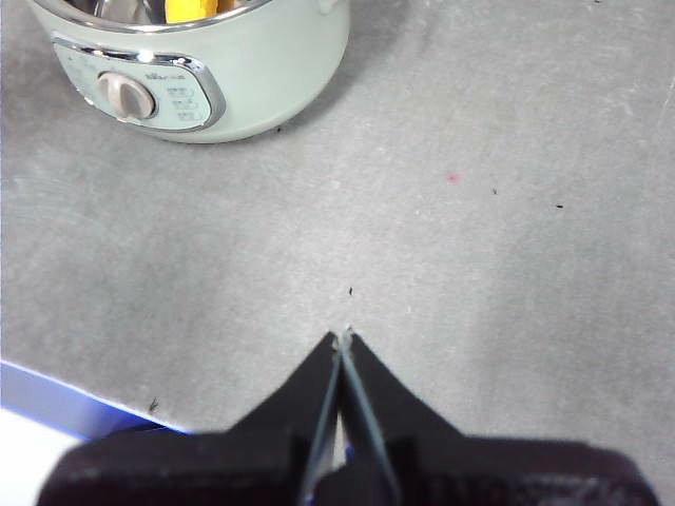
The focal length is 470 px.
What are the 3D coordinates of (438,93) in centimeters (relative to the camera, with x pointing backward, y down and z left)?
(-43.9, -14.6, -8.5)

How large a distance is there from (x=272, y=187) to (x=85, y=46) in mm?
163

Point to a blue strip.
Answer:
(63, 405)

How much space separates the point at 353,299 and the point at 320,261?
4.2cm

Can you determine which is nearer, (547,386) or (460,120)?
(547,386)

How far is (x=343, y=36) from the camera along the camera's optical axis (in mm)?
402

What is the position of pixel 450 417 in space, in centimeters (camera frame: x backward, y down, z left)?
(-33.0, 11.6, -7.3)

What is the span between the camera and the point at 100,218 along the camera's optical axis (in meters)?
0.397

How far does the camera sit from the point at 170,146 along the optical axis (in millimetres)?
424

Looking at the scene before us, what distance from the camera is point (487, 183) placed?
40.1 cm

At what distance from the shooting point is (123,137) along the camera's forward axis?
1.406 ft

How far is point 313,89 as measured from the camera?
15.64 inches

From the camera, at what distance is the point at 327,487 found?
0.093 meters

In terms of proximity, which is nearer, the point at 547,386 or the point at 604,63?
the point at 547,386

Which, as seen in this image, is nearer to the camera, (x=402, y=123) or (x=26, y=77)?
(x=402, y=123)

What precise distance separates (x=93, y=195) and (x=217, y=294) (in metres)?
0.145

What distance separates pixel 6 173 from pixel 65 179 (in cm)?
5.5

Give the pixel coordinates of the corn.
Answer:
(192, 10)

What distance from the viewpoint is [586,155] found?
0.409 m
